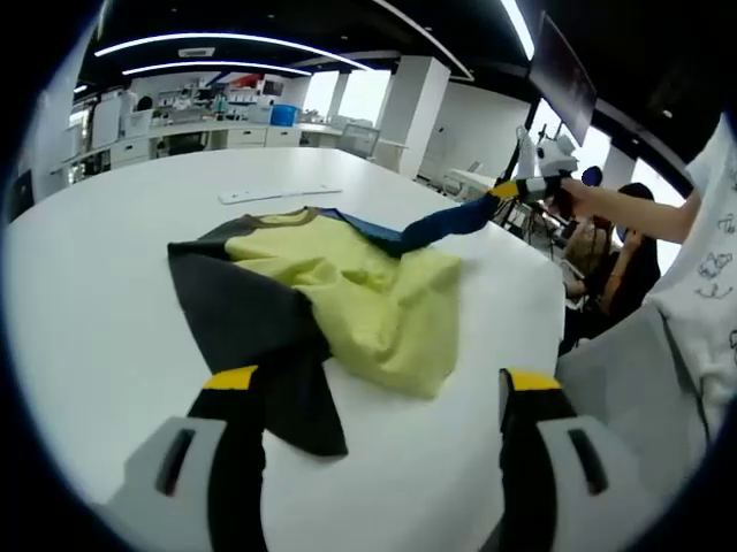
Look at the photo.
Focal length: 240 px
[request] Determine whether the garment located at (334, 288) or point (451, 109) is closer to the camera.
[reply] That would be the garment located at (334, 288).
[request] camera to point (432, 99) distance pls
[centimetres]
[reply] Approximately 362.2 cm.
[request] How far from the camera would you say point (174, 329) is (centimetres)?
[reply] Looks like 16.6 cm.
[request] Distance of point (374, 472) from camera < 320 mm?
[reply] Yes
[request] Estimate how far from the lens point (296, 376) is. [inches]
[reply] Estimated at 6.7 in.
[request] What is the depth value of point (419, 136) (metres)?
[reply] About 4.034 m.
